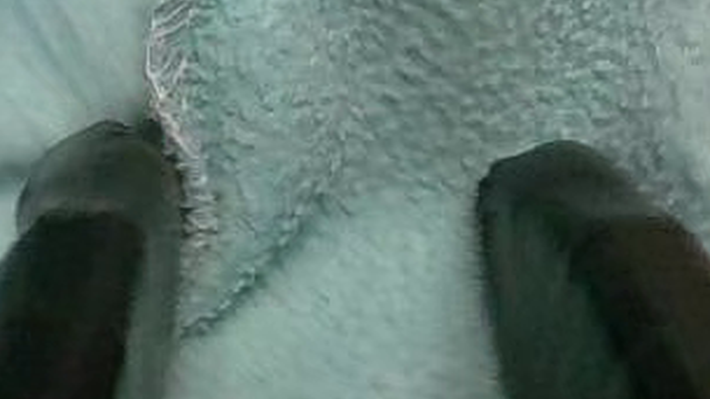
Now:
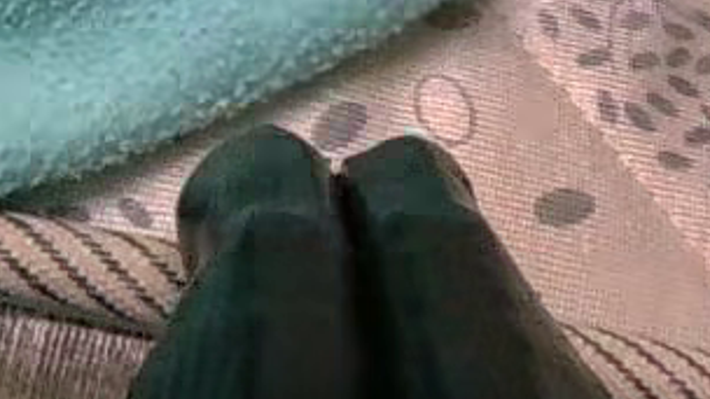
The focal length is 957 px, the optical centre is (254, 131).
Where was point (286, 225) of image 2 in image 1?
on the gripper
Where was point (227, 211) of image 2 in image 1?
on the gripper
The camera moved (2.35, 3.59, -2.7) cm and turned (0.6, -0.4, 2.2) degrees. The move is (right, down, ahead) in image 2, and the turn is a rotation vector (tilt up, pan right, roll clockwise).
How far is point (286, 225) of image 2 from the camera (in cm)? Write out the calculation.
Match in image 1: it moves with the camera, so can't triangulate
Estimated depth ≈ 7.9 cm
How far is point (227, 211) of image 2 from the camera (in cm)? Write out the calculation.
Match in image 1: it moves with the camera, so can't triangulate
Estimated depth ≈ 8.9 cm
